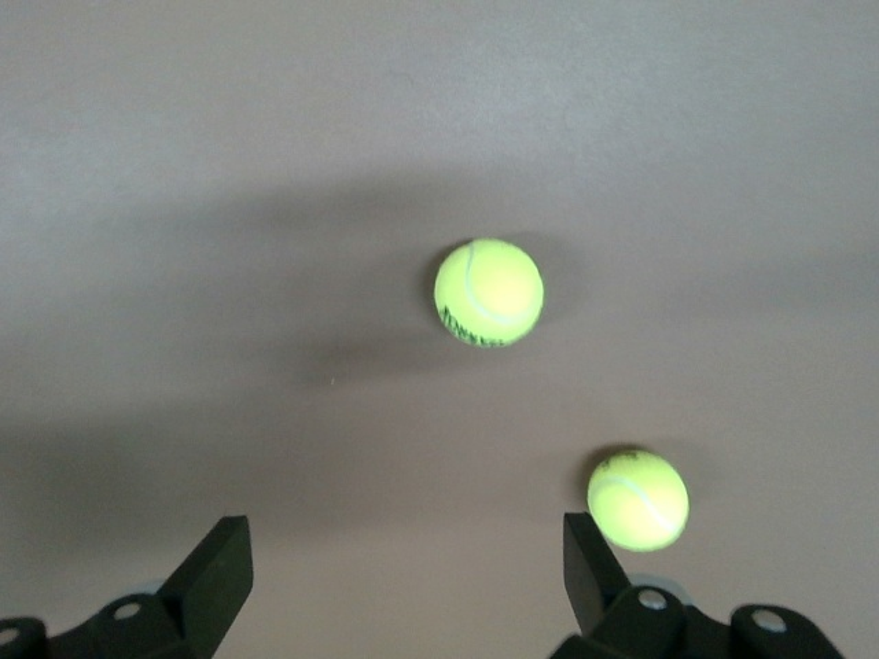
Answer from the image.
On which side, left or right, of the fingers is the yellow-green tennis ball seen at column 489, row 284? Right, that's it.
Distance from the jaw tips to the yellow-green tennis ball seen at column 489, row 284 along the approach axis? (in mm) That'd be 158 mm.
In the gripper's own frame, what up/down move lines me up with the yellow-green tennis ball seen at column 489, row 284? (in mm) Go 69 mm up.
